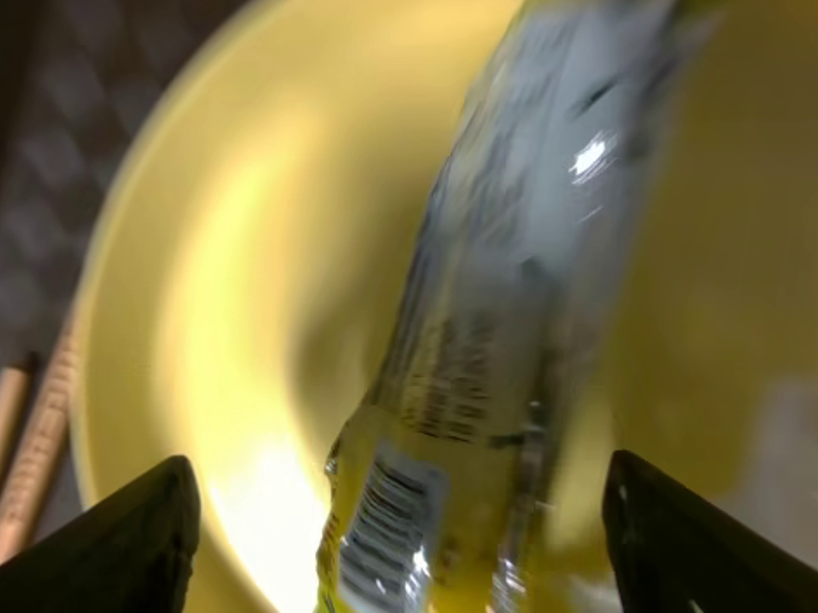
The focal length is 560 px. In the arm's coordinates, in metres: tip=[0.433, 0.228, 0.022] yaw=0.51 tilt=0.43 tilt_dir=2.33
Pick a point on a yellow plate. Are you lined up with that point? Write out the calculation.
Yellow plate: pixel (224, 336)
Going straight down, the gripper lands at: (388, 504)
Offset right in the picture ~ -0.038 m
Offset up in the picture ~ 0.026 m
Picture right, in the arm's axes = (cos(yaw), sin(yaw)) = (cos(0.51), sin(0.51)) = (0.873, 0.488)
Picture up, in the arm's axes = (-sin(yaw), cos(yaw)) = (-0.488, 0.873)
Move = offset right * picture right + offset up * picture up = -0.038 * (0.873, 0.488) + 0.026 * (-0.488, 0.873) = (-0.046, 0.004) m
New position = tip + move = (0.433, 0.228) + (-0.046, 0.004) = (0.387, 0.232) m
Distance to move = sqrt((-0.046)**2 + 0.004**2) = 0.046 m
Lined up (within 0.02 m)? 0.046 >= 0.02, so no
